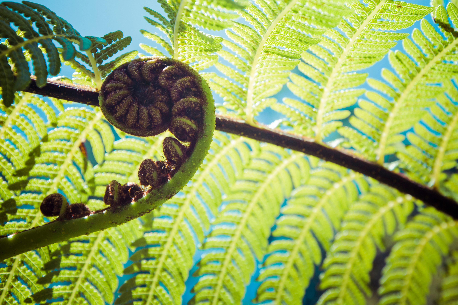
Is the fern stem seen at (338, 67) further back in the scene than the koru spiral?
=> Yes.
What depth would a depth sensor at the camera report for the fern frond seen at (344, 64) (metres)? Round it. Number only.
=> 0.25
Point (284, 155) is how far from the camera (metres)? Round it. Number only.
=> 0.28
Please identify which of point (315, 34) and point (19, 242) is nearest the camera.
=> point (19, 242)
Could you estimate how far point (24, 46) is from the camera (metres)? Round it. Number only.
=> 0.16
